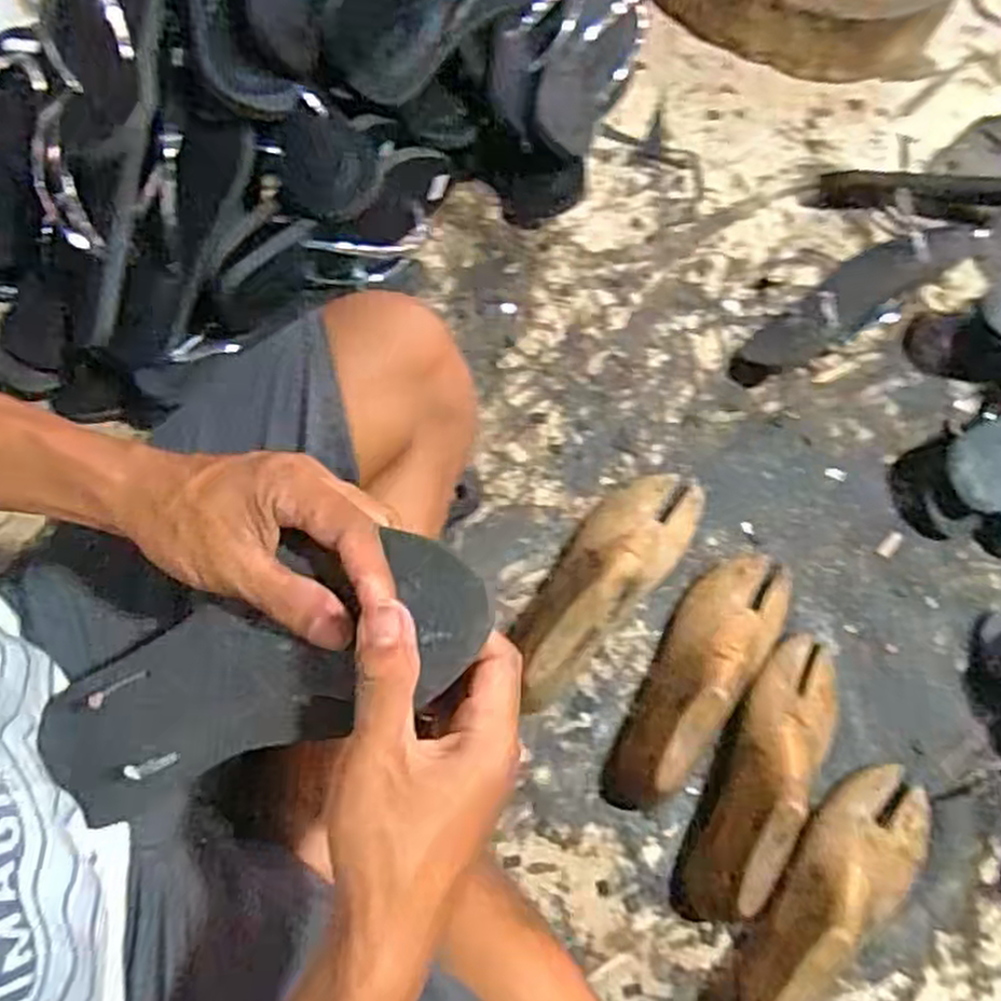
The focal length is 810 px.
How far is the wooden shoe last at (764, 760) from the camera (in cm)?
62.7
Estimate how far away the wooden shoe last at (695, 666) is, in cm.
64.0
